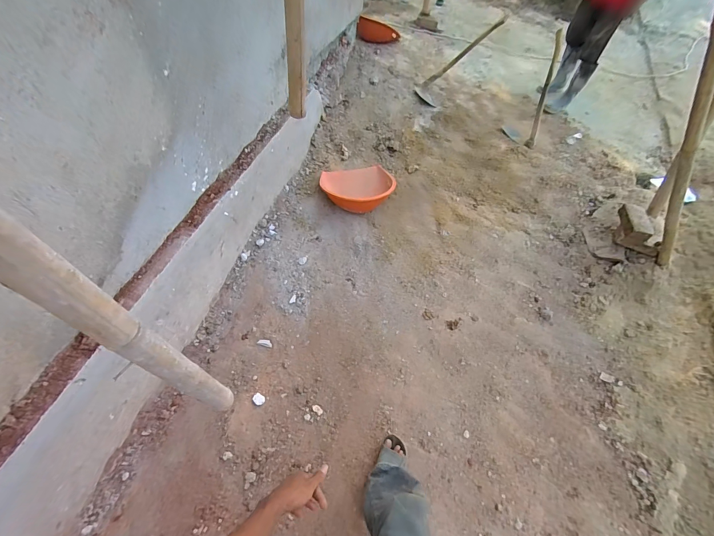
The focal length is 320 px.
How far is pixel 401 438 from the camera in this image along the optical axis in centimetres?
129.8

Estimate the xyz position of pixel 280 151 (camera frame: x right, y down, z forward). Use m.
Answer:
(-0.441, -0.671, 1.849)

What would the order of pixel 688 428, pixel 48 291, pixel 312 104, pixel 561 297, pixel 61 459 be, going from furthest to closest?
1. pixel 312 104
2. pixel 561 297
3. pixel 688 428
4. pixel 61 459
5. pixel 48 291

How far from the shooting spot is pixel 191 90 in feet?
4.104

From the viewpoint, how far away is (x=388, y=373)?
4.660ft

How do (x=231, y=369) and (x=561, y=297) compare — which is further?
(x=561, y=297)

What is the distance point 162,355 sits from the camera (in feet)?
2.143

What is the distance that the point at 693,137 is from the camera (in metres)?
1.203

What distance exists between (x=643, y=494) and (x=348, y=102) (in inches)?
102.55

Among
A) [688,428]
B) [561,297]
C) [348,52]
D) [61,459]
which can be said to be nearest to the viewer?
[61,459]

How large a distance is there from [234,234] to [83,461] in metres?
1.059

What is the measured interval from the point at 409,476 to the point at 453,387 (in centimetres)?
43.7

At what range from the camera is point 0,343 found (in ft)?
2.994

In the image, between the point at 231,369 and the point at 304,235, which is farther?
the point at 304,235

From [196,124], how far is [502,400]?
1.746 m

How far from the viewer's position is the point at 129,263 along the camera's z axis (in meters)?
1.225

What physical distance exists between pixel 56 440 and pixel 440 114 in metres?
2.641

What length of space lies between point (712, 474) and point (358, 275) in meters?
1.586

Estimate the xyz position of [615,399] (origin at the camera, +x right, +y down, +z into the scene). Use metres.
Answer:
(1.140, 0.581, 1.420)

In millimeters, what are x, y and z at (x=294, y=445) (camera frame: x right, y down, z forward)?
(-252, 716, 1299)

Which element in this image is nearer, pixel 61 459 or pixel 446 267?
pixel 61 459

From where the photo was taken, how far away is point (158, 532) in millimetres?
1160

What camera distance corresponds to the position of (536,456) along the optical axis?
4.289 ft
